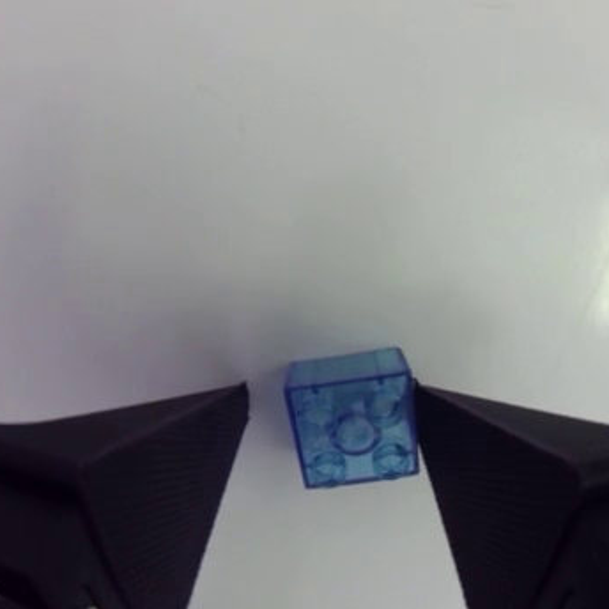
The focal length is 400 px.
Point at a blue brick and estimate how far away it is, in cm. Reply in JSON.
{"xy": [351, 409], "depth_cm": 9.8}
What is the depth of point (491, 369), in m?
0.114
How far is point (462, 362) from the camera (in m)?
0.113
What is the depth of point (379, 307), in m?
0.111
